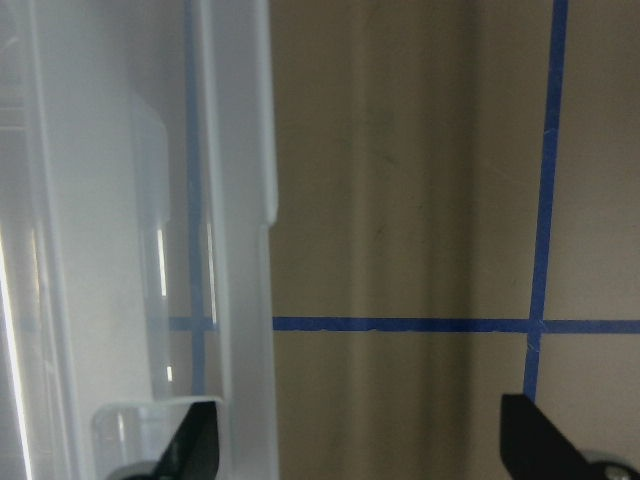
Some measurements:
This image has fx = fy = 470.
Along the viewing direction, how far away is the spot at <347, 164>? about 31 centimetres
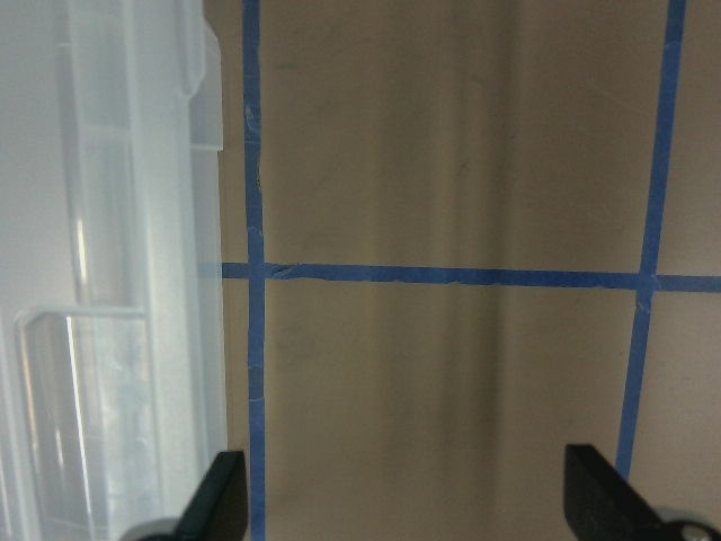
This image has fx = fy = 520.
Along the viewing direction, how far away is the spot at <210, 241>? about 32 centimetres
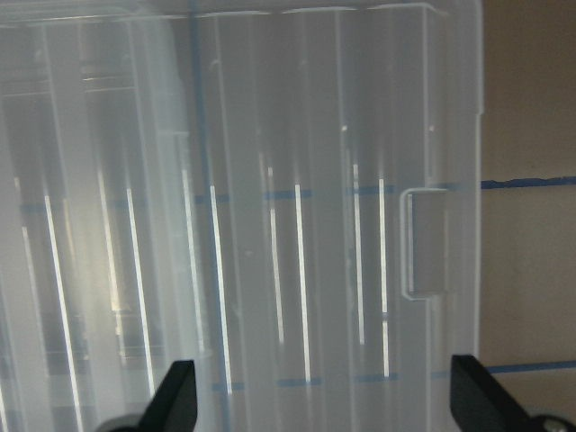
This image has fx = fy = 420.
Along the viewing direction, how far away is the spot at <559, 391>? about 55 centimetres
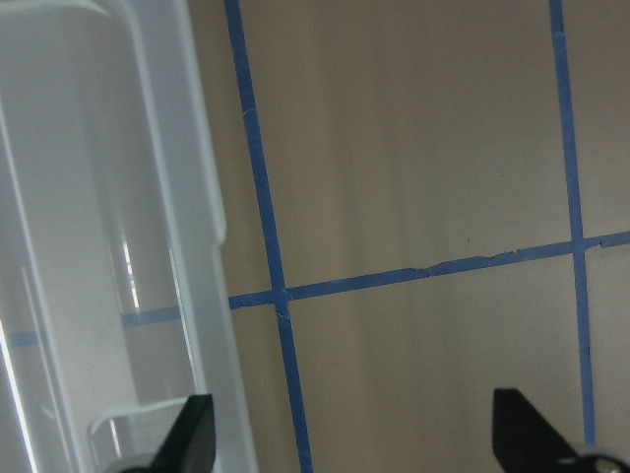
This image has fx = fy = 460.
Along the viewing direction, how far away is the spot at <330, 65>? about 33 centimetres
